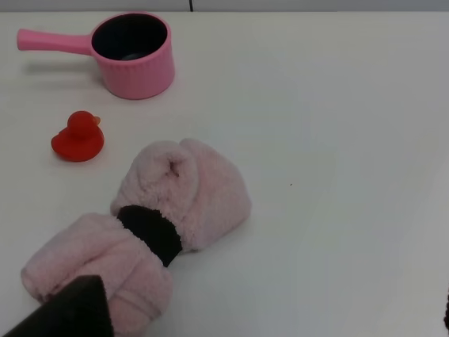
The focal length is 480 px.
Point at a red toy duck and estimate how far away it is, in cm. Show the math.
Position in the image: (78, 136)
Opposite edges: (64, 159), (98, 117)
Apparent size = √((98 − 64)² + (159 − 117)²) = 54 px
True size ≈ 5.4 cm
Depth = focal length × true size / apparent size = 480 × 5.4 / 54 = 48.0 cm
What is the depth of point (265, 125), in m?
0.509
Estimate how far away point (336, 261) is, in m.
0.404
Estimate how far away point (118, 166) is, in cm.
48.1
